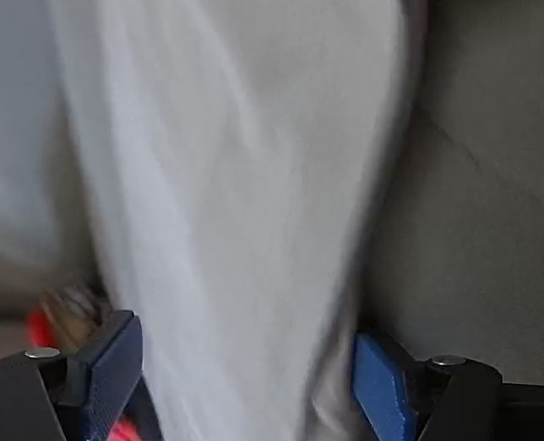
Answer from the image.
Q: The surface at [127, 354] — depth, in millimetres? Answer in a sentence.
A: The camera is separated from the surface at [127, 354] by 116 millimetres.
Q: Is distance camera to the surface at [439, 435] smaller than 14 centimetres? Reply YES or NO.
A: YES
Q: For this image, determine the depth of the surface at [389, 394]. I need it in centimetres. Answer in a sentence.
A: From the viewpoint of this photo, the surface at [389, 394] is 10.7 centimetres away.
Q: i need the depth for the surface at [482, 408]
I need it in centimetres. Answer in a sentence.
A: The surface at [482, 408] appears at a camera distance of 8.3 centimetres.
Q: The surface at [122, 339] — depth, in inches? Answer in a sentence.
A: From where the picture was taken, the surface at [122, 339] is about 4.6 inches away.
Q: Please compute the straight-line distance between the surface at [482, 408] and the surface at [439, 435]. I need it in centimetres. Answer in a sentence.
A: The surface at [482, 408] and the surface at [439, 435] sit about 1.1 centimetres from each other.
